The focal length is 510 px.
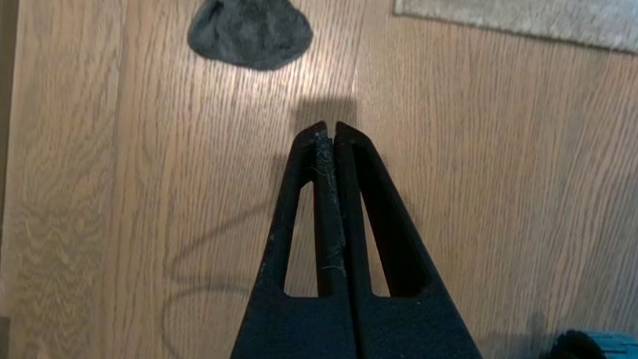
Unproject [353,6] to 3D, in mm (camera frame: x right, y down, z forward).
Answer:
(35, -185, 550)

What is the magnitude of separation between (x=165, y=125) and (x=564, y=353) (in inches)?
19.81

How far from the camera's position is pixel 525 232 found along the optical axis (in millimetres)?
604

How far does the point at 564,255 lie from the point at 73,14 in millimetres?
616

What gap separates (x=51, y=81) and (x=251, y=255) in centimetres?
29.7

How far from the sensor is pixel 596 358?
0.53 meters

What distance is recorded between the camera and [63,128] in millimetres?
557

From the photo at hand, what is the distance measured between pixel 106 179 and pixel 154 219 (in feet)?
0.23

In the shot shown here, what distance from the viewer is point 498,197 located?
1.952 ft

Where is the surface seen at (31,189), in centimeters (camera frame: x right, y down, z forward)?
(-33.0, 1.2, 56.7)

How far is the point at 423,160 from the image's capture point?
0.58 m

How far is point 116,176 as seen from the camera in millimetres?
570

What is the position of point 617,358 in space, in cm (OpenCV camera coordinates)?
(29.0, 17.5, 52.1)

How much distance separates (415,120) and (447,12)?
0.12 meters

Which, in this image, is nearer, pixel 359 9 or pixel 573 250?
pixel 359 9

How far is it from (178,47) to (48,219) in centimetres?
24.9

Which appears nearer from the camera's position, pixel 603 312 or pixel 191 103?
pixel 191 103

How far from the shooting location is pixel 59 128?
0.56 metres

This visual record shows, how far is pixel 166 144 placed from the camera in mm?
566

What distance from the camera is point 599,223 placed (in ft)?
1.99
